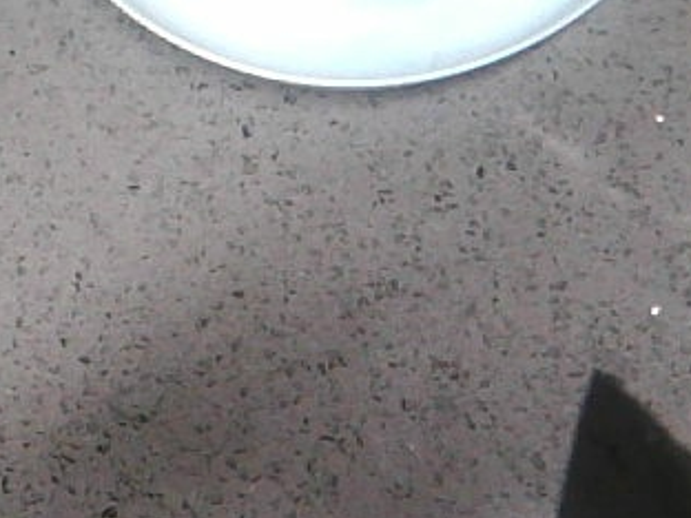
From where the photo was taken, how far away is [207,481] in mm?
260

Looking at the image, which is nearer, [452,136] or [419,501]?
[419,501]

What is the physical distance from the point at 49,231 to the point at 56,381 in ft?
0.130

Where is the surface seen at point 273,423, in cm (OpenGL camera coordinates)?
(-1.8, -4.0, -26.4)

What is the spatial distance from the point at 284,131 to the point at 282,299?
0.150ft

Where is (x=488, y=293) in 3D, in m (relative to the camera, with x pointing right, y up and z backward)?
(0.035, -0.008, -0.274)

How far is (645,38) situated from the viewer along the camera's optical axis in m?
0.294

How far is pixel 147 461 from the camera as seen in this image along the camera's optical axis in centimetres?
26.1

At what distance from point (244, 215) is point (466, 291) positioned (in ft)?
0.195

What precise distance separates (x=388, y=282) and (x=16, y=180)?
10.1 centimetres

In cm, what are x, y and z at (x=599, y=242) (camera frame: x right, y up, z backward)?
(6.3, 0.4, -27.8)

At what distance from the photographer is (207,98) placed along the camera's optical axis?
0.287m

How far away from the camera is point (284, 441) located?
263mm

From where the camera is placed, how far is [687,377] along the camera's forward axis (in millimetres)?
269

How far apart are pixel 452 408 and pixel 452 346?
0.015 meters

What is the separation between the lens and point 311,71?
0.275 meters

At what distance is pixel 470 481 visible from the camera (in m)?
0.262

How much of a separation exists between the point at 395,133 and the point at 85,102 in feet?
0.274

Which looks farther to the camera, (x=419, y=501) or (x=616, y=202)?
(x=616, y=202)

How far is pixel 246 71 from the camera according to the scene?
28.9cm

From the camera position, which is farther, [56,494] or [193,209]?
[193,209]
